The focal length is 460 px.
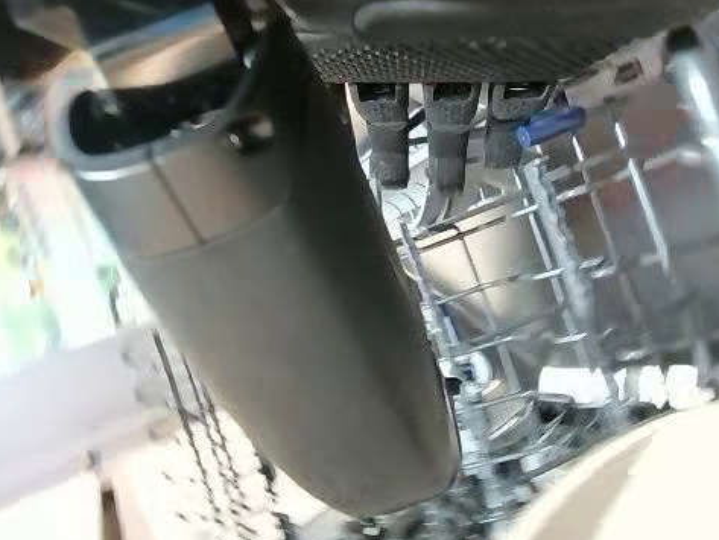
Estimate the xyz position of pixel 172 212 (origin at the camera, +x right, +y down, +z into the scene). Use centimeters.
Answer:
(-2.0, -0.6, 5.4)

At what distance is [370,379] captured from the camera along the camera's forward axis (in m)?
0.07

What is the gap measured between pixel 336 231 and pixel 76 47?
1.43 inches

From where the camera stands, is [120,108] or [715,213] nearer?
[120,108]

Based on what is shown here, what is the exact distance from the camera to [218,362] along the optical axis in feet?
0.24

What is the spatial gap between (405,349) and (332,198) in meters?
0.03

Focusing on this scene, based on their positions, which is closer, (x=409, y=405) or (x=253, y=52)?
(x=253, y=52)

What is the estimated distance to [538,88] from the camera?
0.10 meters

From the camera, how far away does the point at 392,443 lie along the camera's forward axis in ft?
0.30

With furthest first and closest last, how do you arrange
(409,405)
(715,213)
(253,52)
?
1. (715,213)
2. (409,405)
3. (253,52)

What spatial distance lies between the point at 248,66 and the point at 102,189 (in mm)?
23

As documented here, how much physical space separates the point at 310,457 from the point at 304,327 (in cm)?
3.9

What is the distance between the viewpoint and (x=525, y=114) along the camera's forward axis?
0.12 meters

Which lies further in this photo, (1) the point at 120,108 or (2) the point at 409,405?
(2) the point at 409,405

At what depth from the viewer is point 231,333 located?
6.4 cm

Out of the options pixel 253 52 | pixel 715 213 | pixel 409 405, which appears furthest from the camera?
pixel 715 213

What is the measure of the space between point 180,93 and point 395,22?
1.01 inches

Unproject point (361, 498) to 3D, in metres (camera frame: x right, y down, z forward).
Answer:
(0.001, 0.051, 0.105)

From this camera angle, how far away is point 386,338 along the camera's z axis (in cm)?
7.3

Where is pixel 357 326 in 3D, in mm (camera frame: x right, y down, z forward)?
(0, 8, 67)

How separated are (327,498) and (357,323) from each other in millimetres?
59

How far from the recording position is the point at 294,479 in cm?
10.4

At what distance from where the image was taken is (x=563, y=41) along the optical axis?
0.06 m
